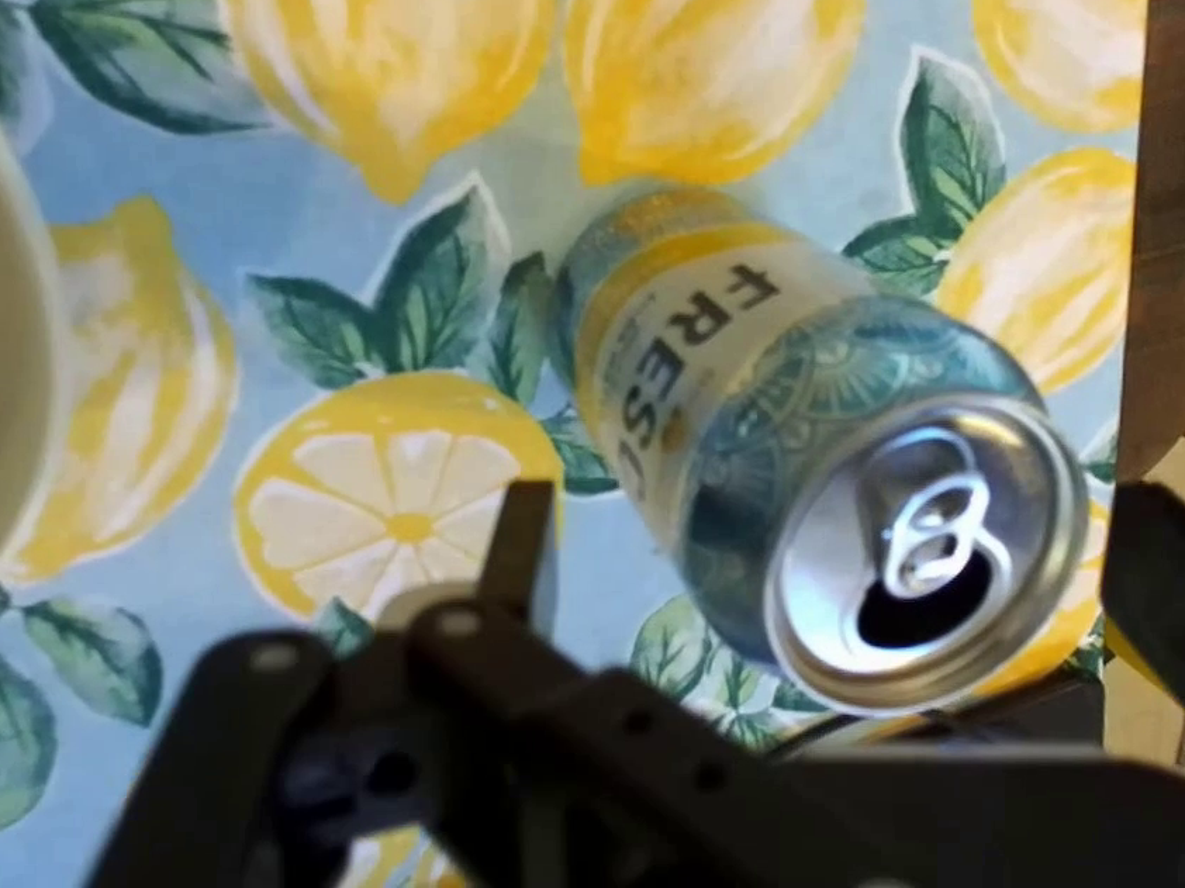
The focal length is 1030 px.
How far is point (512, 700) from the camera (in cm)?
9.7
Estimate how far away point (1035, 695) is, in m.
0.348
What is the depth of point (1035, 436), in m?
0.152
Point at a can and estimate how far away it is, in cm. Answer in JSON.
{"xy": [847, 470], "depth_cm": 14.4}
